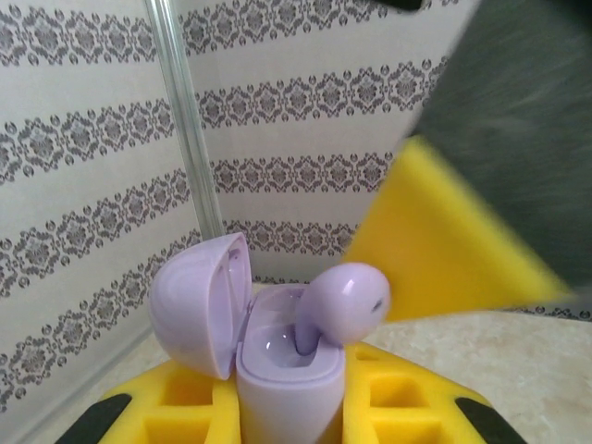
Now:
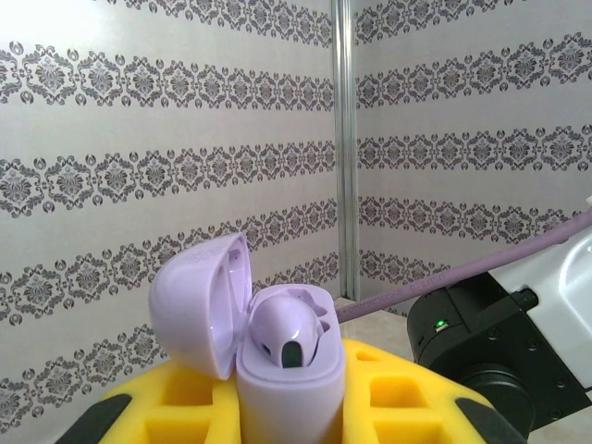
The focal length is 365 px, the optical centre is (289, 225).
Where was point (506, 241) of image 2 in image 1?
[367, 190]
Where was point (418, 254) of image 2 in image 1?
[285, 216]
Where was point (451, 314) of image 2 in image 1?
hidden
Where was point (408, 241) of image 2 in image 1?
[272, 204]
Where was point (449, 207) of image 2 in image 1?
[307, 162]
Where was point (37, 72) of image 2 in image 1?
out of view
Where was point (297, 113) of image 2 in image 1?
[106, 66]
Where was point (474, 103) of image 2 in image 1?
[315, 40]
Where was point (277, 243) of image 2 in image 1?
[116, 238]
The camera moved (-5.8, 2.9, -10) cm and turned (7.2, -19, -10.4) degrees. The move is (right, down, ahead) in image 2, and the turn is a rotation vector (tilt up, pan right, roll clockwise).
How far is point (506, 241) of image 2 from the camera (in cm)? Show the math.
Match in image 1: (367, 190)
Lens distortion: small
With the camera's turn undone = (367, 190) rotated by (-7.2, 19, 10.4) degrees = (510, 263)
Disparity in y = 263 - 241 = 22 px
Pixels from centre = 263 - 225 = 38 px
Depth = (focal length · move down - pixels from centre · move ahead) / disparity = (365 · 2.9 - 38 · (-10)) / 22 = (1058.5 - (-380)) / 22 = 1438.5 / 22 = 65.4 cm
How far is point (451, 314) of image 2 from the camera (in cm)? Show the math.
Match in image 1: hidden, so can't triangulate
Depth by eye ≈ 19.3 cm
